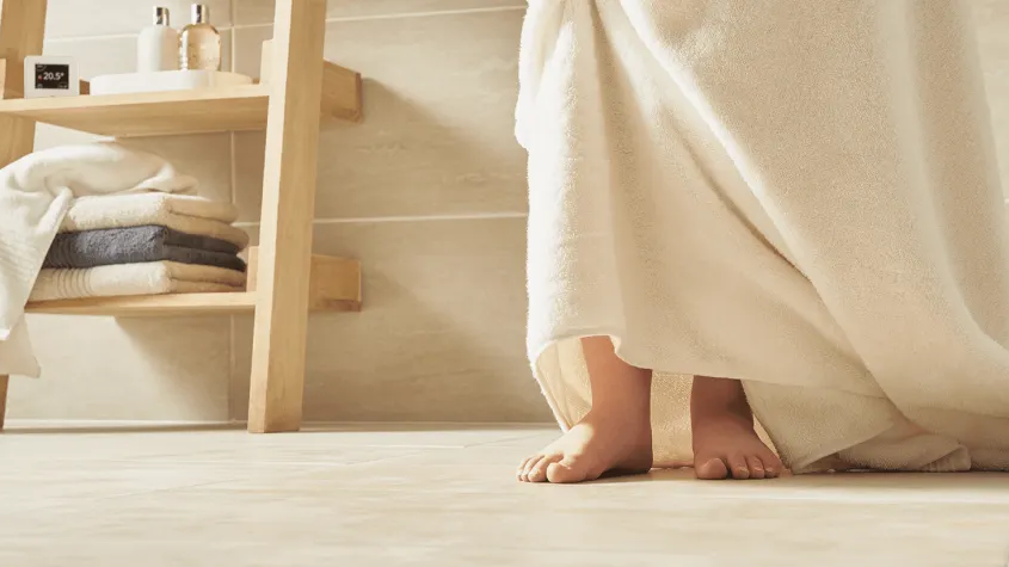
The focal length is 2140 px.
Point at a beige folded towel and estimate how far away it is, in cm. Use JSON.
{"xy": [134, 279], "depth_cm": 259.4}
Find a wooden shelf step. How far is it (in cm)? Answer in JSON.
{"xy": [182, 108], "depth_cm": 268.4}
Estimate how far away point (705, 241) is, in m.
1.93
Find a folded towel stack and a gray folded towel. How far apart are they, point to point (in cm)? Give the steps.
Folded towel stack: pixel (143, 247), depth ≈ 259.2 cm
Gray folded towel: pixel (140, 248), depth ≈ 259.4 cm
Offset in the image plane ≈ 0.4 cm
Depth offset = 259.4 - 259.2 = 0.2 cm
Total distance = √(offset in the image plane² + depth offset²) = √(0.4² + 0.2²) = 0.4 cm
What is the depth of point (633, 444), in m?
1.93
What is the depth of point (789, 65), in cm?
189.2
